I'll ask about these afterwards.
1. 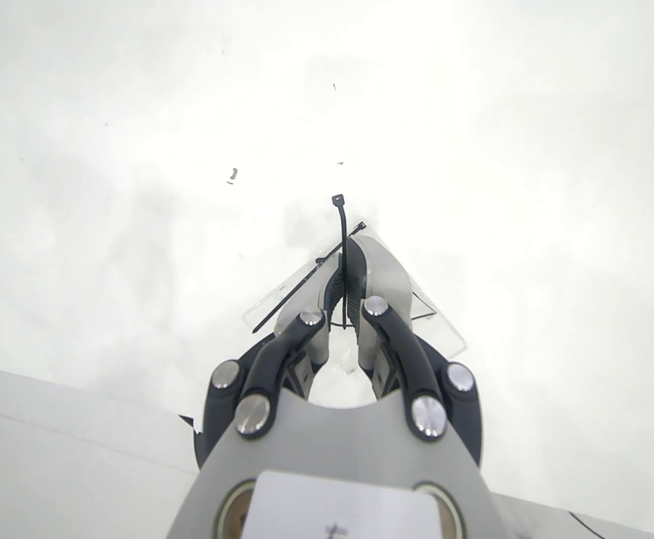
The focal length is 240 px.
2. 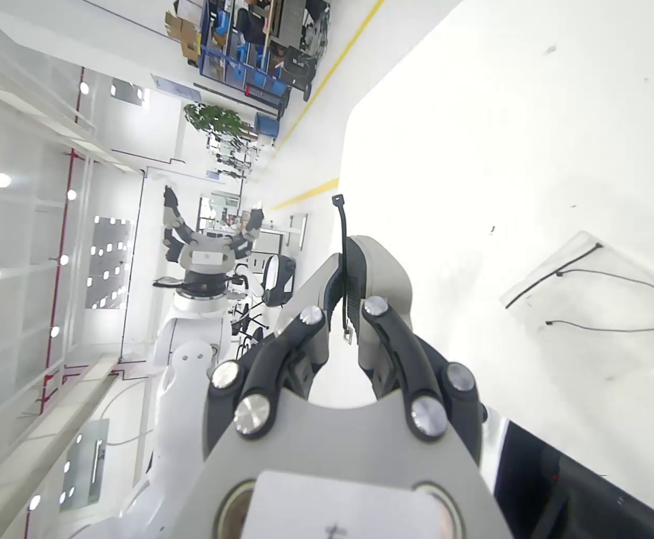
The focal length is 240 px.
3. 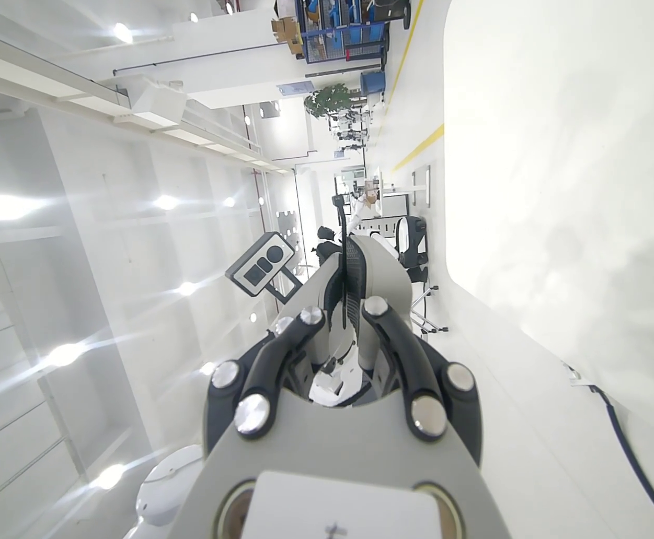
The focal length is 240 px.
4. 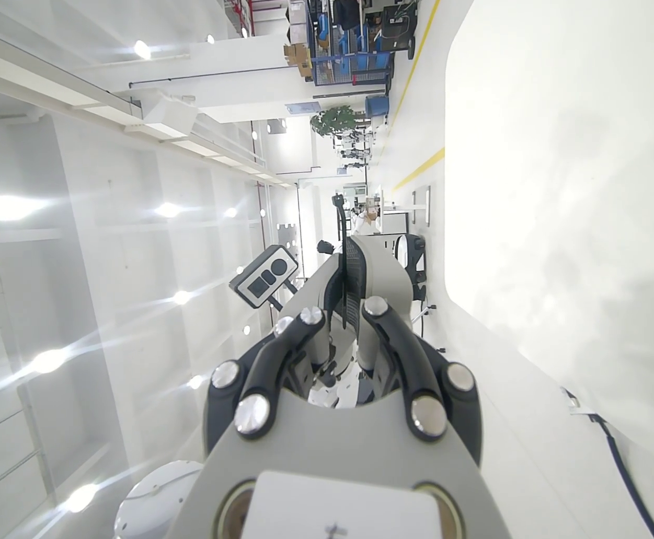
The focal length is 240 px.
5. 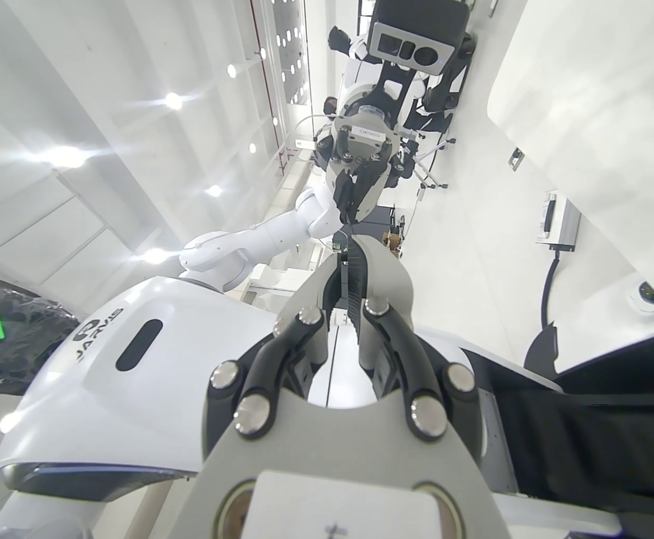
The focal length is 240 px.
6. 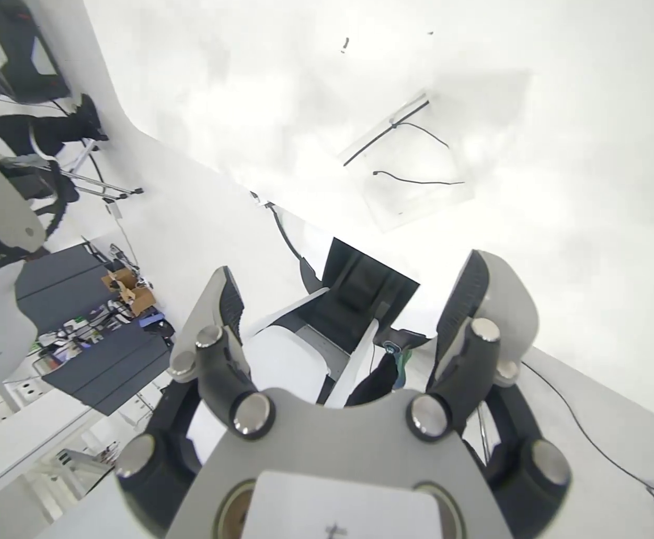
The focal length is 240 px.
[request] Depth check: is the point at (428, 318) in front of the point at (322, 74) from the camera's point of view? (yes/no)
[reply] no
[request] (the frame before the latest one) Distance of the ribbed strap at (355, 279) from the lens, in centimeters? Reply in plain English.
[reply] It's about 11.1cm away.
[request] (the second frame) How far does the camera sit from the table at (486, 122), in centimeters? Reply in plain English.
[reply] 28.4cm from the camera.
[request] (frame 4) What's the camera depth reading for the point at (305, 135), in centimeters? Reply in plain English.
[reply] Estimated at 668.6cm.
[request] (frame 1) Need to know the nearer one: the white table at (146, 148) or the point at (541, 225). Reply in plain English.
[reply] The point at (541, 225).
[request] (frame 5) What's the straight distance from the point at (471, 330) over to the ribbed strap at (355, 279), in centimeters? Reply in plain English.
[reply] It comes to 189.5cm.
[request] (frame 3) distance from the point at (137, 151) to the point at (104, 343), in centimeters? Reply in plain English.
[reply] It's about 332.4cm.
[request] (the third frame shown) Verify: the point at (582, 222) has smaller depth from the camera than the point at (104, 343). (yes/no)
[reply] yes
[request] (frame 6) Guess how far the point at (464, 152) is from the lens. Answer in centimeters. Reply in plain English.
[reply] About 19.4cm from the camera.
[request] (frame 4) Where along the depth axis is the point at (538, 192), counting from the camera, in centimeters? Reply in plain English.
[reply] 25.8cm from the camera.
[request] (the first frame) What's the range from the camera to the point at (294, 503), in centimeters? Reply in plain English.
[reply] Estimated at 5.0cm.
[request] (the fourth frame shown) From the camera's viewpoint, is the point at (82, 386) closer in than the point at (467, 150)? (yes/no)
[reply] no
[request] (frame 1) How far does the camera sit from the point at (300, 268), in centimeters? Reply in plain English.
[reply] The point at (300, 268) sits about 17.8cm away.
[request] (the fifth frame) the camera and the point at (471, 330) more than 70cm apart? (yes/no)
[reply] yes
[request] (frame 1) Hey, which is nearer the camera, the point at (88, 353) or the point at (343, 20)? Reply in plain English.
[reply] The point at (343, 20) is closest.
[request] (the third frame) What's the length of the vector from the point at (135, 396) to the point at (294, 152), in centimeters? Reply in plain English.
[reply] Looks like 661.1cm.
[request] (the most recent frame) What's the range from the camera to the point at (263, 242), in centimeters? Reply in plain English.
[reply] Estimated at 160.4cm.
